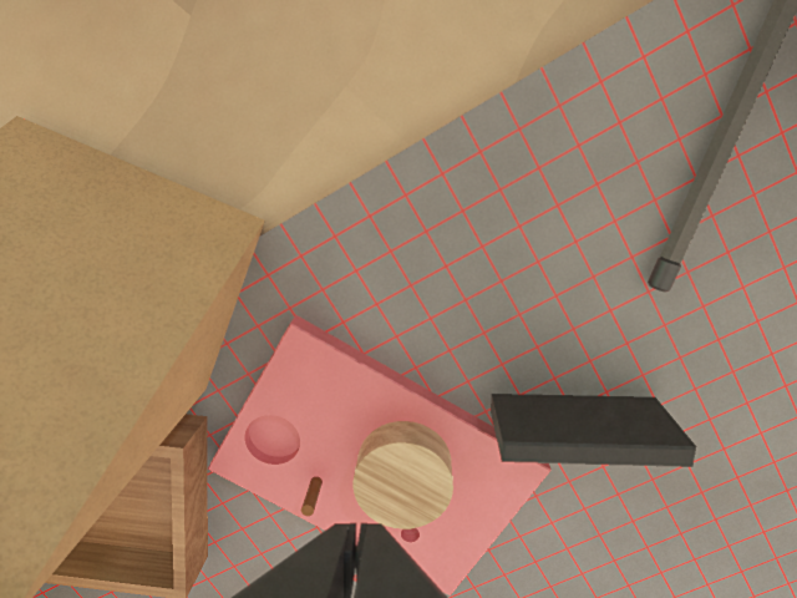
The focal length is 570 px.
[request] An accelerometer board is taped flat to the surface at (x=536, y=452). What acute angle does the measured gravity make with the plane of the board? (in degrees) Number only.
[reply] 89
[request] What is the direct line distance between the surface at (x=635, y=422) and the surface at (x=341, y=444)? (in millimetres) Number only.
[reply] 101
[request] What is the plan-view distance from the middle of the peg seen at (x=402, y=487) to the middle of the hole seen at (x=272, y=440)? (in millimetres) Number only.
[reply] 49
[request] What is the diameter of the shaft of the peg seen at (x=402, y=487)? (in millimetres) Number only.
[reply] 34
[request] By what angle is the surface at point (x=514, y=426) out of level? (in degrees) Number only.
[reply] 90
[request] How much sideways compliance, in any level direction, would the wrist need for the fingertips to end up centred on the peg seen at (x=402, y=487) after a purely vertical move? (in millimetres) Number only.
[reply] 15
